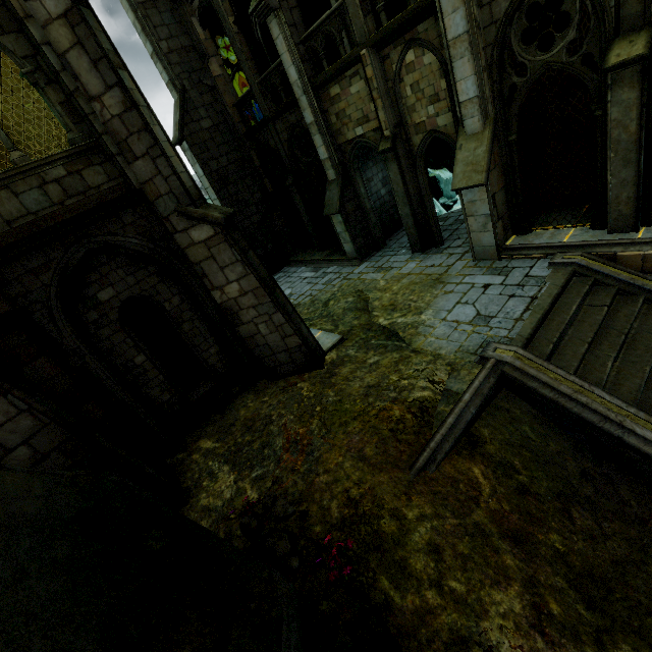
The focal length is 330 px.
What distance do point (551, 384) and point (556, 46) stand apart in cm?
732

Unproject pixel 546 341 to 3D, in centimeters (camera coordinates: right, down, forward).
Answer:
(461, 33, 682)

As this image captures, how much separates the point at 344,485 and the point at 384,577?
1308 millimetres

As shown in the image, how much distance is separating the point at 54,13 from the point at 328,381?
26.4 ft

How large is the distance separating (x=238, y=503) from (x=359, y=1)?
42.4 ft

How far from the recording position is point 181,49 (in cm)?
1410

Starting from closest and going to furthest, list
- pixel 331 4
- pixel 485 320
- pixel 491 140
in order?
pixel 485 320, pixel 491 140, pixel 331 4

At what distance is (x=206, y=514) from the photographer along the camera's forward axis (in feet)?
19.4

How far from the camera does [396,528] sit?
15.2 ft

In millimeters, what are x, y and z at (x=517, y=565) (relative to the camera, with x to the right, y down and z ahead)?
(2625, 3297, 4480)

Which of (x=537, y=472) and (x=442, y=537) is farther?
(x=537, y=472)

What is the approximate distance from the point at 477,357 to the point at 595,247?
446 centimetres

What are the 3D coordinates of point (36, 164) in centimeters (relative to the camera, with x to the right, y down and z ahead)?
(-493, -275, 555)

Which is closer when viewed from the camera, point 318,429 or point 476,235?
point 318,429

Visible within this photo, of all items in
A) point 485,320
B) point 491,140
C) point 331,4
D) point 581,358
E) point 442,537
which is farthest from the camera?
point 331,4

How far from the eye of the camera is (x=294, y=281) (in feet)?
52.2

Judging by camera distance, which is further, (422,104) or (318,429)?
(422,104)

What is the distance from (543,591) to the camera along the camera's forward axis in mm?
4387

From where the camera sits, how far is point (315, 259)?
16.5m

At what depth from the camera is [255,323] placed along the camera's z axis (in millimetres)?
7809

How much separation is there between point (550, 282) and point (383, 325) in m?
4.24

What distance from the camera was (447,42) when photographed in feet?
26.0

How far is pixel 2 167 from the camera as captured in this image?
15.7 meters
